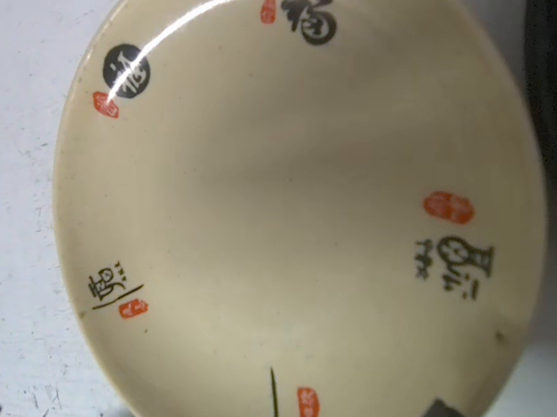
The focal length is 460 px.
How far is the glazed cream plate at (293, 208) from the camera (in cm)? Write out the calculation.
Real size ≈ 15.0 cm
Edges: (58, 255), (541, 167)
Apparent size = √((541 − 58)² + (255 − 167)²) = 491 px
Distance = focal length × real size ÷ apparent size = 460 × 15.0 ÷ 491 = 14.1 cm
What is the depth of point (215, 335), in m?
0.154
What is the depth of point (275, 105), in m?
0.141
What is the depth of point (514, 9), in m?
0.109
